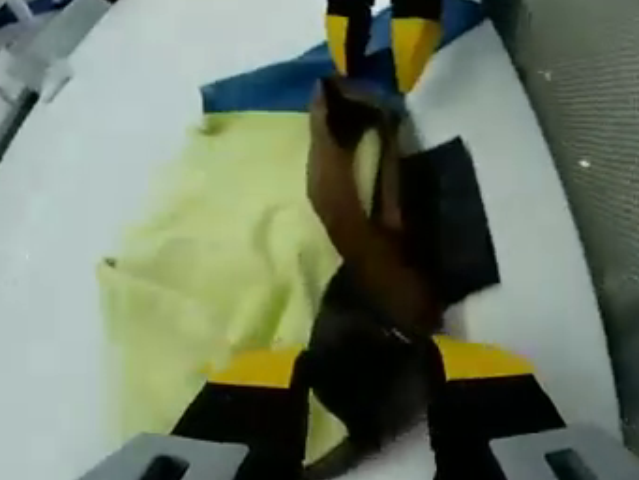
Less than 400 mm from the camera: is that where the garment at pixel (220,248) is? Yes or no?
yes

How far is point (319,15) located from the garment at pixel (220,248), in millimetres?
Approximately 283 mm.

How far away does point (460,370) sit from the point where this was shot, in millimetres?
97 mm.

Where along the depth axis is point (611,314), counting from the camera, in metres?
Maybe 0.134 m.

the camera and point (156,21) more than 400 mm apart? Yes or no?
yes

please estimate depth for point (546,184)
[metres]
Looks like 0.174 m.

